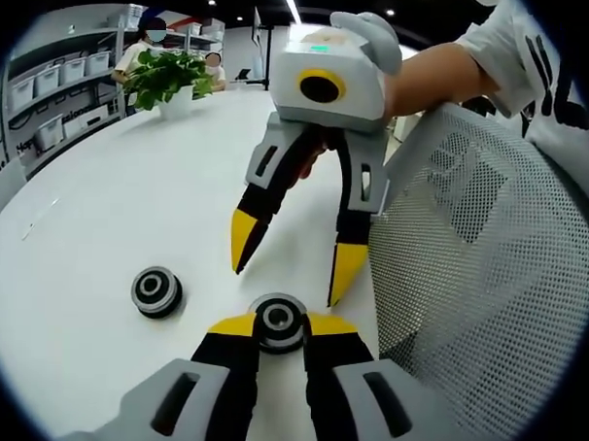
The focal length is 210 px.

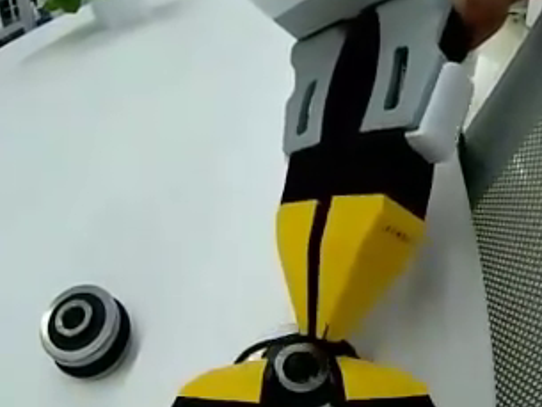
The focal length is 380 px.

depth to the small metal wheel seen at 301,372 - 13 cm
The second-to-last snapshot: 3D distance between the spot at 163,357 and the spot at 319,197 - 25 cm
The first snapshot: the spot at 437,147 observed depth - 19 cm
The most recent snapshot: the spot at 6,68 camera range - 63 cm
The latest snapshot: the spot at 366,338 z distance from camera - 15 cm
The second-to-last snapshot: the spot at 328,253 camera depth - 19 cm
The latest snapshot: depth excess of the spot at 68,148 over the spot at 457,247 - 12 cm
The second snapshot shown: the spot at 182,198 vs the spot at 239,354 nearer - The spot at 239,354
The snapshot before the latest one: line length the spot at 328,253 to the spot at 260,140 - 33 cm
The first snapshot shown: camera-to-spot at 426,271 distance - 16 cm
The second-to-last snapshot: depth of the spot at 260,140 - 42 cm
